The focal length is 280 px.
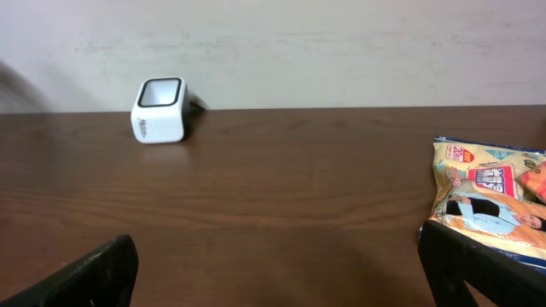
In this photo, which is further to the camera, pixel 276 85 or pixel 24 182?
pixel 276 85

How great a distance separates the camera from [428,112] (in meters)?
0.573

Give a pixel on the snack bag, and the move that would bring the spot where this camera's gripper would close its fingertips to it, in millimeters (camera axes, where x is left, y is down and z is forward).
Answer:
[482,200], offset (-214, 14, 181)

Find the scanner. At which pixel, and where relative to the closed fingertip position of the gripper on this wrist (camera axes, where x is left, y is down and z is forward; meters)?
[159, 108], offset (0.187, -0.109, 0.372)

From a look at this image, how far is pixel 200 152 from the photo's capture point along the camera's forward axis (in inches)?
18.50

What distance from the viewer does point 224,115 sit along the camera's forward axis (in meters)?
0.595

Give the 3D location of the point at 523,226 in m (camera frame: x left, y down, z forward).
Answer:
(-0.231, 0.068, 0.250)

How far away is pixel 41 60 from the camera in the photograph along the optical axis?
1.887ft

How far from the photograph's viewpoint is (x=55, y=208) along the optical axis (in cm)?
36.1

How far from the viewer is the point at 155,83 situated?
1.694ft

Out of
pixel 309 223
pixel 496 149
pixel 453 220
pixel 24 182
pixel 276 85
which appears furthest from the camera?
pixel 276 85

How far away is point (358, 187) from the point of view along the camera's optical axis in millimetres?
377

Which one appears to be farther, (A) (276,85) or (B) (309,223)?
(A) (276,85)

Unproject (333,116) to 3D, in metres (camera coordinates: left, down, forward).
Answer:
(-0.130, -0.074, 0.573)

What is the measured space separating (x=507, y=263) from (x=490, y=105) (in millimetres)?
674

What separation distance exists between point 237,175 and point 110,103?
1.330ft

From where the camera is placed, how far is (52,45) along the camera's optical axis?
557 mm

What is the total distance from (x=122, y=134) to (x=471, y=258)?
1.900 ft

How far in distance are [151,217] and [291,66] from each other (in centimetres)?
38.2
